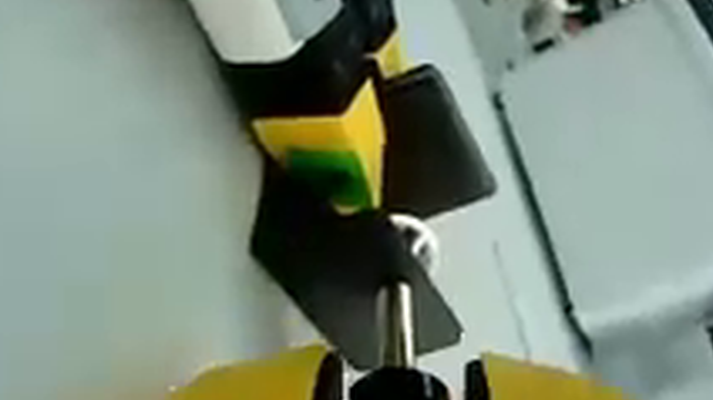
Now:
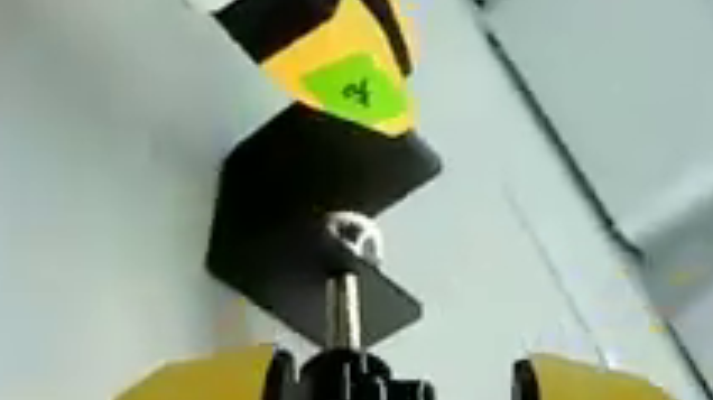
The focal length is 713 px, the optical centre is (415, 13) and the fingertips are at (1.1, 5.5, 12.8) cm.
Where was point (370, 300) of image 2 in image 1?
[422, 314]
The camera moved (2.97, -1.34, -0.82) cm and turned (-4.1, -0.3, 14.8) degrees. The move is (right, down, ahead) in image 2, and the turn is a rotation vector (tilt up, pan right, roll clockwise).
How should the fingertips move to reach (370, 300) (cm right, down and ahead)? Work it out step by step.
Match in image 1: (422, 314)
Lens distortion: noticeable, but triangulation still works here
With the camera's turn undone = (422, 314) rotated by (4.1, 0.3, -14.8) degrees = (494, 244)
Disparity in x = 494 - 370 = 124 px
Pixels from centre = 494 - 415 = 79 px
Depth = (focal length * move right - pixels from centre * move ahead) / disparity = (713 * 2.97 - 79 * (-0.82)) / 124 = (2117.61 - (-64.78)) / 124 = 2182.39 / 124 = 17.6 cm
Right of the camera ~ -1.2 cm
Down from the camera ~ 7.5 cm
Offset = (right, down, depth) - fingertips = (-1.2, 7.5, 17.6) - (1.1, 5.5, 12.8) = (-2.3, 2.0, 4.8) cm
Between the fingers? no
